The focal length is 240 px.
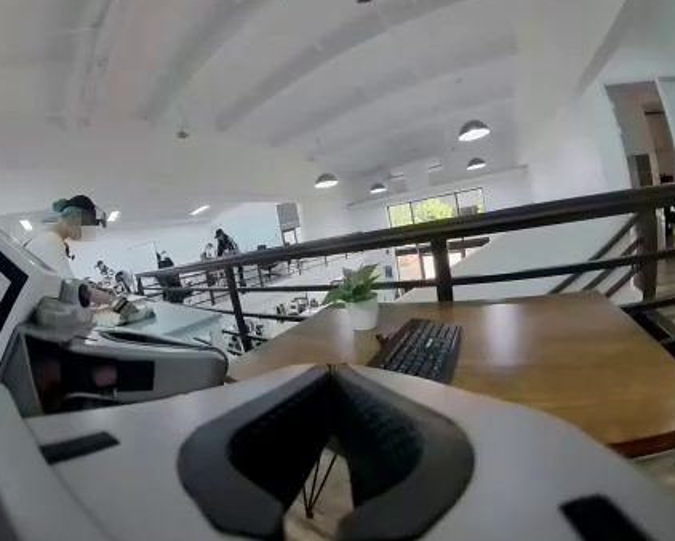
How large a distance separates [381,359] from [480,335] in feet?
0.900

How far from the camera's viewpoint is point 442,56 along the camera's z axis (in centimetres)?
278.8

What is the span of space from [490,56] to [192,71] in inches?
177.99

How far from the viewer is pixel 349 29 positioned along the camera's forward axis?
2245mm

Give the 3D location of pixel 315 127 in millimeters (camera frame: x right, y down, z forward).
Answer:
(-443, -2949, 4462)

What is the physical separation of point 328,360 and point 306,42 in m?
3.658

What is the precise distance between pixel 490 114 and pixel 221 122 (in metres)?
5.236

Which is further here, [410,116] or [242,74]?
[410,116]

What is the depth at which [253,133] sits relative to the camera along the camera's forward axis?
13.815 feet

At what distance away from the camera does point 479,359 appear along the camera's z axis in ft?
1.511

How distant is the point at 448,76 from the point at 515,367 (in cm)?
474.4

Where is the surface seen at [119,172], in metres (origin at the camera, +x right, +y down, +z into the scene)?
(-3.719, -1.585, 3.035)

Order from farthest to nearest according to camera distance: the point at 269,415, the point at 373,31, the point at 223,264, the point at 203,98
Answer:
1. the point at 203,98
2. the point at 373,31
3. the point at 223,264
4. the point at 269,415

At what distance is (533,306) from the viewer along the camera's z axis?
61.0 centimetres

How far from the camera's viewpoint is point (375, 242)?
995 mm

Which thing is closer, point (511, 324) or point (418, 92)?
point (511, 324)

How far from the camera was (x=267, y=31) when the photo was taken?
2.013m

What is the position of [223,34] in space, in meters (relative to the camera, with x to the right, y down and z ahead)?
(-1.317, -2.666, 1.850)

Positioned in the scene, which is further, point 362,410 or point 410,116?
point 410,116

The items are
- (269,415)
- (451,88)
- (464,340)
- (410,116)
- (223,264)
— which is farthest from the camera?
(410,116)

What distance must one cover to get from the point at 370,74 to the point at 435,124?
1.962m

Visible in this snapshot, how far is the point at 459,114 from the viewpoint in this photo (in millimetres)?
4015

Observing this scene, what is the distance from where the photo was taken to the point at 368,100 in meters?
3.833
